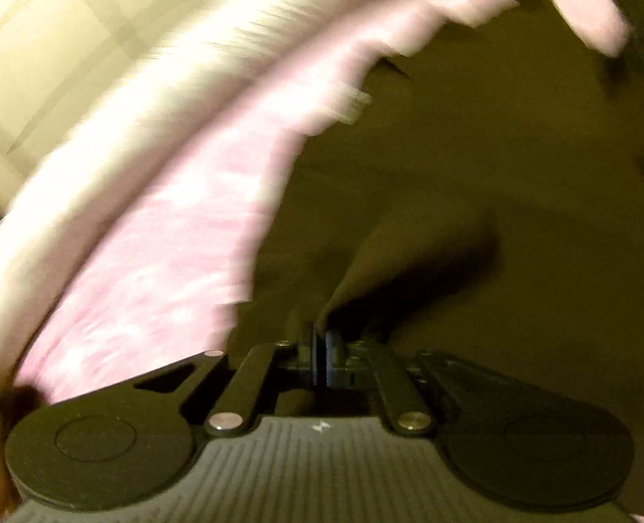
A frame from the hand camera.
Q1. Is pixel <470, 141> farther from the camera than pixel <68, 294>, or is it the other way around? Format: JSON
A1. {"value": "pixel <68, 294>"}

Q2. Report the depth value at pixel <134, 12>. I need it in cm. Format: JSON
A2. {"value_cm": 92.1}

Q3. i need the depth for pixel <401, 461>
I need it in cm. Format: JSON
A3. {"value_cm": 5.3}

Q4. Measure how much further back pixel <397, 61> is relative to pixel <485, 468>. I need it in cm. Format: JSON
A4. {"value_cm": 26.7}

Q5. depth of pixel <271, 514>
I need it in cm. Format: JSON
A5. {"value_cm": 4.1}

